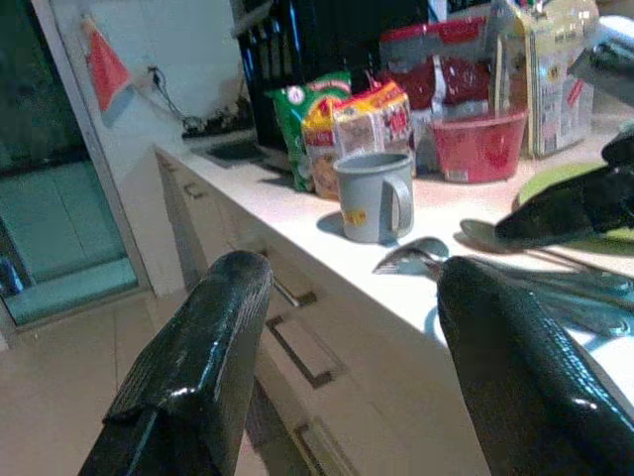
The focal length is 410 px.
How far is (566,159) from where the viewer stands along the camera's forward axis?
579 millimetres

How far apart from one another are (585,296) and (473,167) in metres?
0.290

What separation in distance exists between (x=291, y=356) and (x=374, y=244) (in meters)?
0.287

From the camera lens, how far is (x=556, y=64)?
1.810 feet

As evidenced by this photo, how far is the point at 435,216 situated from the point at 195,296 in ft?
1.361

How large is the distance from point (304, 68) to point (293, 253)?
0.348 m

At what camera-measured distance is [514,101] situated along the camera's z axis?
587 millimetres

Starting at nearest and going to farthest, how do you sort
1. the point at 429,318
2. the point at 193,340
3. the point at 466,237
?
1. the point at 193,340
2. the point at 429,318
3. the point at 466,237

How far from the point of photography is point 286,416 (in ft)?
3.012

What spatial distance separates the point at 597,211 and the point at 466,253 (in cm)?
17.0

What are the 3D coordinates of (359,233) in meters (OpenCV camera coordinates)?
(0.041, -0.002, 0.422)

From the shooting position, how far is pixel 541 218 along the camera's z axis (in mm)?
223

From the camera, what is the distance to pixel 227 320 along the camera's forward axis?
6.9cm

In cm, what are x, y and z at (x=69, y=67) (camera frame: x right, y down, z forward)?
(-94.2, -63.2, 151.1)

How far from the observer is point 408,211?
1.222 ft

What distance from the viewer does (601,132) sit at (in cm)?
64.4

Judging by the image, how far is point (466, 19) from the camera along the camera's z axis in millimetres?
644

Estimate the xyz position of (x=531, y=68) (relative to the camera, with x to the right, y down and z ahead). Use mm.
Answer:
(291, -229, 550)

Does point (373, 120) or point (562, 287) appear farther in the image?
point (373, 120)

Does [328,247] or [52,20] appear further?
[52,20]

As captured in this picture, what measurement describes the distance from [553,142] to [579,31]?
15.1cm

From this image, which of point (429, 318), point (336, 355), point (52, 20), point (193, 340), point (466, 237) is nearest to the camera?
point (193, 340)

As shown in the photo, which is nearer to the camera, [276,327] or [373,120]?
[373,120]
